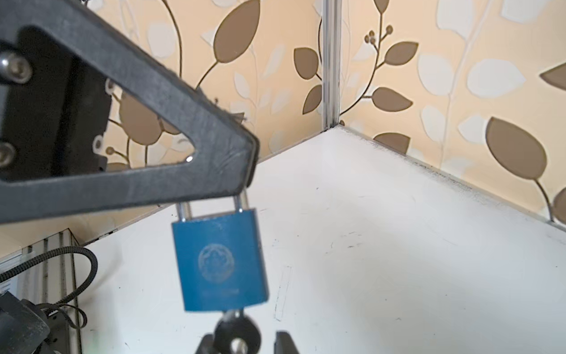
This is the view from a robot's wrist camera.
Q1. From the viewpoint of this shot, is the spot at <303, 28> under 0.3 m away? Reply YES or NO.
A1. NO.

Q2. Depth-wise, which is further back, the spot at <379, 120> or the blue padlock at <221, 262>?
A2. spot at <379, 120>

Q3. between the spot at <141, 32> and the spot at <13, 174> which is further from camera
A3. spot at <141, 32>

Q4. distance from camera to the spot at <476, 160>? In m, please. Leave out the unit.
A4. 0.634

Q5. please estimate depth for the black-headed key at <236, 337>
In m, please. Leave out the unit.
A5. 0.083

